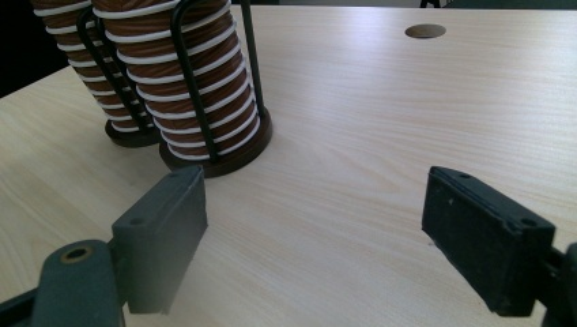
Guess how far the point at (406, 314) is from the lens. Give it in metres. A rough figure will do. In camera coordinates, the point at (406, 314) has a depth of 0.15 m.
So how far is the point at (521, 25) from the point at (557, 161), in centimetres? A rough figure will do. A string stretched from the point at (521, 25) to the point at (557, 161) would measure 24 cm.
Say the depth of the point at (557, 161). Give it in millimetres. The estimated depth of the point at (557, 161) from the camera is 204 mm.
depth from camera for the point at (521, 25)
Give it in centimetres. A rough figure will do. The point at (521, 25) appears at a camera distance of 35 cm.
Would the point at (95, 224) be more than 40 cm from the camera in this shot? nope
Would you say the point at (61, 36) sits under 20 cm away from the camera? nope
